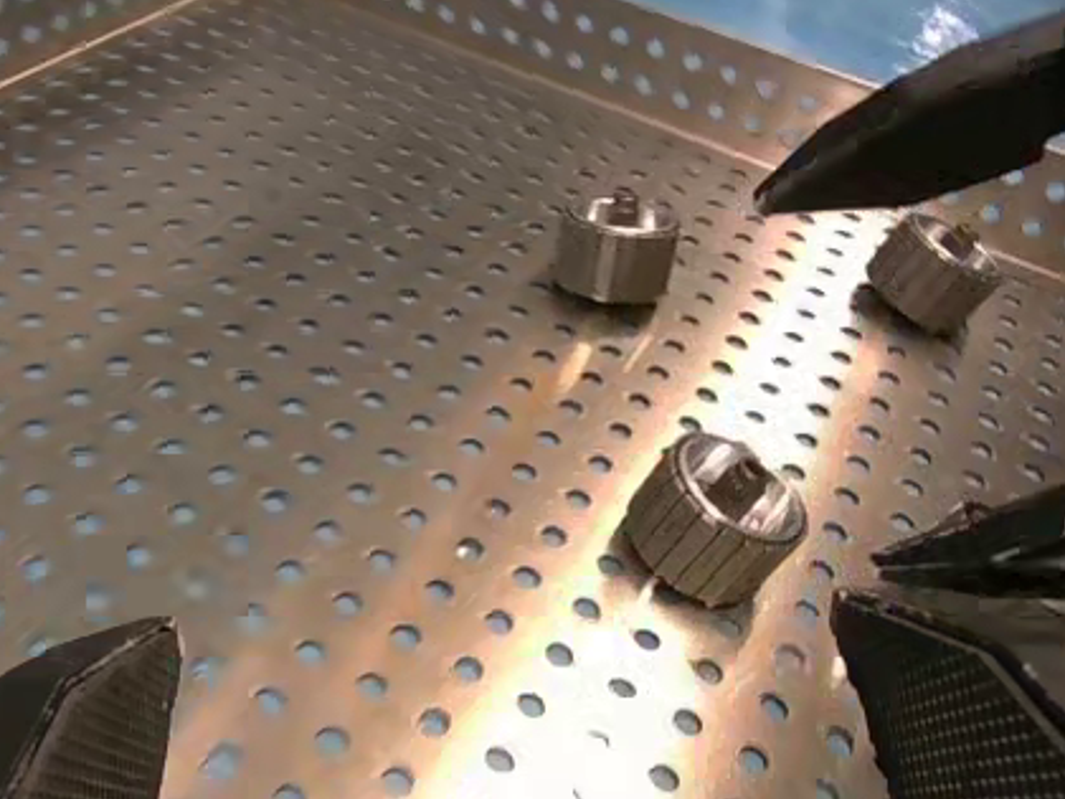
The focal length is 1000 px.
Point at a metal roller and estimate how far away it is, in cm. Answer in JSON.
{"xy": [711, 518], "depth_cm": 22.2}
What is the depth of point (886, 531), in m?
0.263
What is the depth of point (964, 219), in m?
0.363
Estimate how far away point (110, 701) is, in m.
0.085
